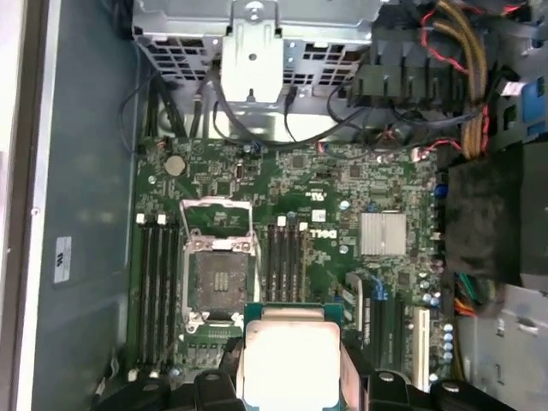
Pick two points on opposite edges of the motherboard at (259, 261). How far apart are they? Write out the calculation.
Actual size ≈ 30.7 cm
Opposite edges: (132, 257), (442, 268)
Size in the image = √((442 − 132)² + (268 − 257)²) = 310 px
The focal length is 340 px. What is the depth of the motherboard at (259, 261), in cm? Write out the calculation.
Distance from the camera = focal length × actual size / size in the image = 340 × 30.7 / 310 = 33.7 cm
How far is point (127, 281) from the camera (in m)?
0.33
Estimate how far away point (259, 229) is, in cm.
34.1
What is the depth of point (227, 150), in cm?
34.6
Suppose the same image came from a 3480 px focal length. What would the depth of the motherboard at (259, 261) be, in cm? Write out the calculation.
Distance from the camera = focal length × actual size / size in the image = 3480 × 30.7 / 310 = 344.6 cm
